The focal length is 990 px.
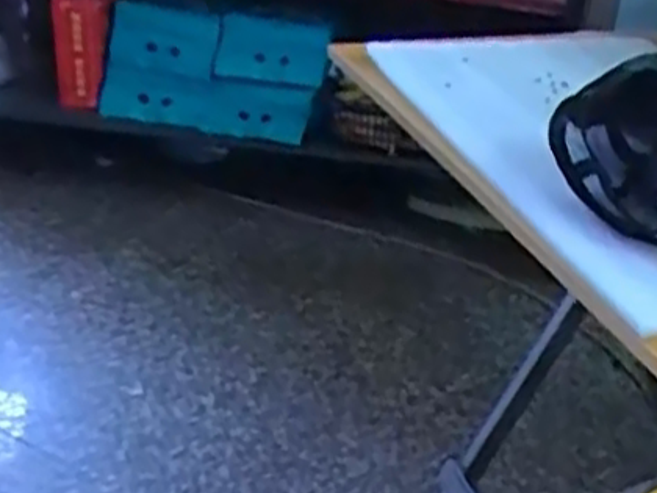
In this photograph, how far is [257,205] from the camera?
1.83 metres

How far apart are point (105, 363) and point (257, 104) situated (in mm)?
602

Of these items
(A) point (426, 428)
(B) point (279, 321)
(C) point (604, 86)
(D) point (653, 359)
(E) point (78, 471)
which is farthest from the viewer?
(B) point (279, 321)

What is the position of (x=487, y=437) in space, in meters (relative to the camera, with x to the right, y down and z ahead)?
(0.185, 0.222, 1.135)

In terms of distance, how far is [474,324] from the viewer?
1.58 m

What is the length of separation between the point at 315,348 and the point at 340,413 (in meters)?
0.16

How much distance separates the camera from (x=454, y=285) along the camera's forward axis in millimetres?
1640

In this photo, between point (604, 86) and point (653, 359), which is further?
point (604, 86)

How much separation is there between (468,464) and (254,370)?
396 millimetres

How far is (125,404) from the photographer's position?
130.9 centimetres

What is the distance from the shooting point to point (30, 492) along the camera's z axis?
1157mm

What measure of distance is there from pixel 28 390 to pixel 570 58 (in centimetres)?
83.6

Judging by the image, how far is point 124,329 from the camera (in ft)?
4.74

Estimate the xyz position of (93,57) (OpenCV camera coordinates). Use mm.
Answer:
(-403, -325, 1727)

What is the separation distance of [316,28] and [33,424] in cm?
80.5

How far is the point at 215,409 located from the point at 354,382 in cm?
20.6

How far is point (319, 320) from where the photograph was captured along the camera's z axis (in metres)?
1.56

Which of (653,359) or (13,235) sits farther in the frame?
(13,235)

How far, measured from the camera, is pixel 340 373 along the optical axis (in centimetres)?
142.9

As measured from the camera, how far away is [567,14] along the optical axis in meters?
1.65

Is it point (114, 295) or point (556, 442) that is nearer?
point (556, 442)

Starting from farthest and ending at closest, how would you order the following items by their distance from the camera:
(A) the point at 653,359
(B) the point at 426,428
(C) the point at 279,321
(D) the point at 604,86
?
(C) the point at 279,321
(B) the point at 426,428
(D) the point at 604,86
(A) the point at 653,359

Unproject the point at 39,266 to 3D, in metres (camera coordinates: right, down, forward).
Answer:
(-0.462, 0.033, 1.612)
